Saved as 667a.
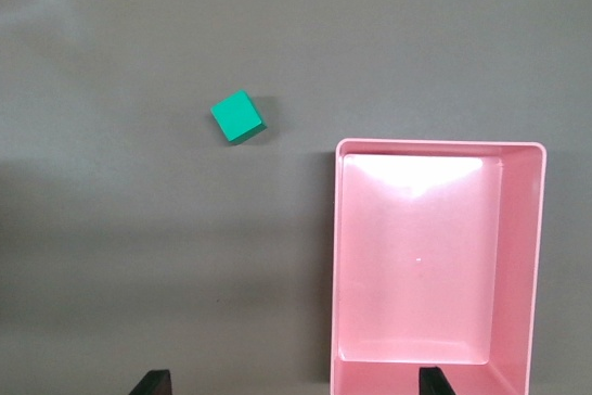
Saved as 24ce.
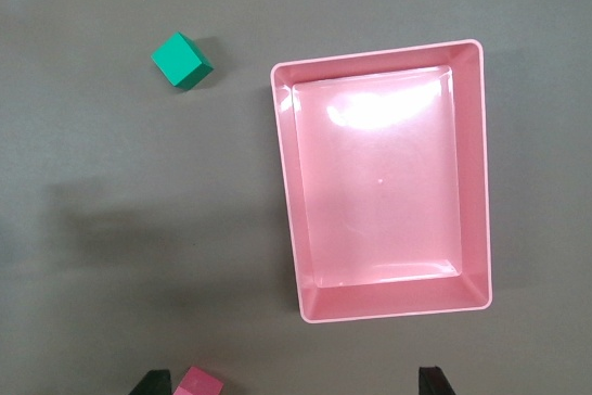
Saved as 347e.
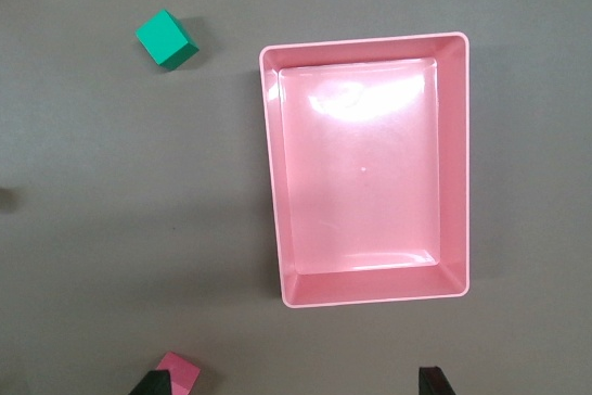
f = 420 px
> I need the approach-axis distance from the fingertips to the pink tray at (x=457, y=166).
38.2 cm
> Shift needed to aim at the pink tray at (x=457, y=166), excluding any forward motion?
right 18.5 cm, up 8.5 cm
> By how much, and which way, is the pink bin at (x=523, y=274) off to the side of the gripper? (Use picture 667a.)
right 26.2 cm
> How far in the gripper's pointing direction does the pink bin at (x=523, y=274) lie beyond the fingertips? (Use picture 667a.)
34.9 cm
